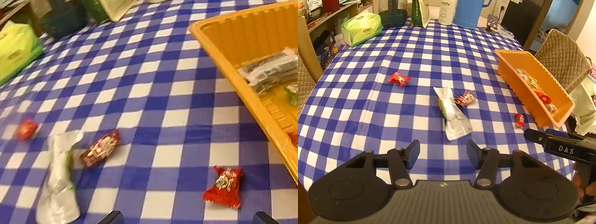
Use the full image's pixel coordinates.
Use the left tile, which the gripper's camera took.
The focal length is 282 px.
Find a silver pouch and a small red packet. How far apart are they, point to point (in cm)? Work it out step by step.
Silver pouch: pixel (58, 183), depth: about 26.7 cm
Small red packet: pixel (225, 183), depth: about 23.2 cm
Offset across the image: about 16.4 cm
Depth offset = 26.7 - 23.2 = 3.5 cm
Straight-line distance = sqrt(offset across the image^2 + depth offset^2) = sqrt(16.4^2 + 3.5^2) = 16.8 cm
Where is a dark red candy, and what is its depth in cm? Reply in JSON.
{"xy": [101, 147], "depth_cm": 29.3}
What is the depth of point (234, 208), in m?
0.234
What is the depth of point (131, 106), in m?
0.349
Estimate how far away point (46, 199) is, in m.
0.259
